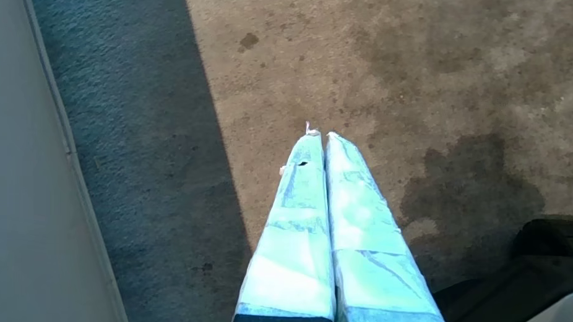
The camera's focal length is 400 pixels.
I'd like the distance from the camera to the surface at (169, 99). Roughly 56.8cm.
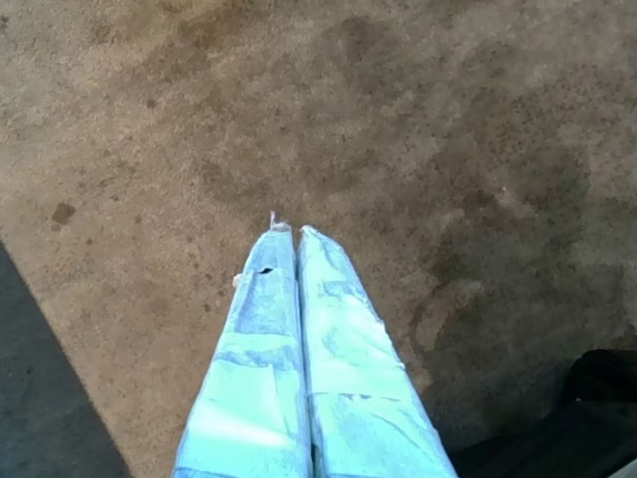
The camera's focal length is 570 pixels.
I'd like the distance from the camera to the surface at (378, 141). Roughly 57.2cm.
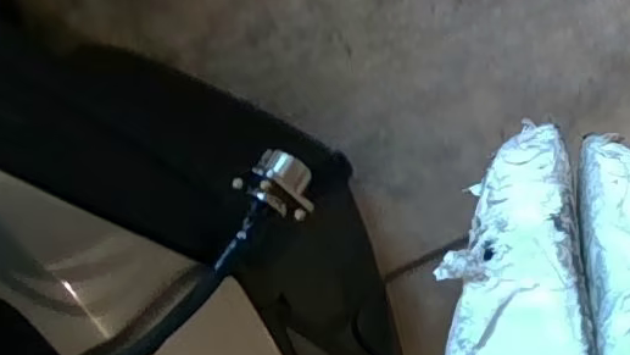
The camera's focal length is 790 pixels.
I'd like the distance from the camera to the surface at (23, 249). Roughly 37.2cm.
